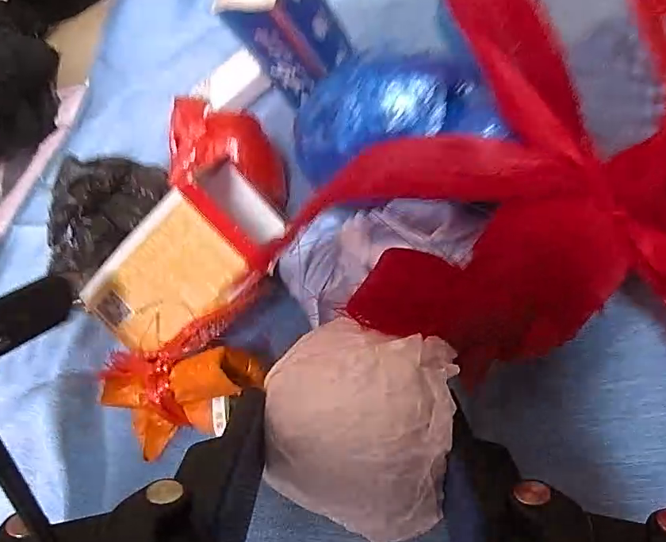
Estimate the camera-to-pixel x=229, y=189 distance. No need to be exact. 18 centimeters
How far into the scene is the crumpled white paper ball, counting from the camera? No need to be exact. 10 centimeters
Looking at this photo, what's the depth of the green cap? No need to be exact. I don't see any green cap in this image.
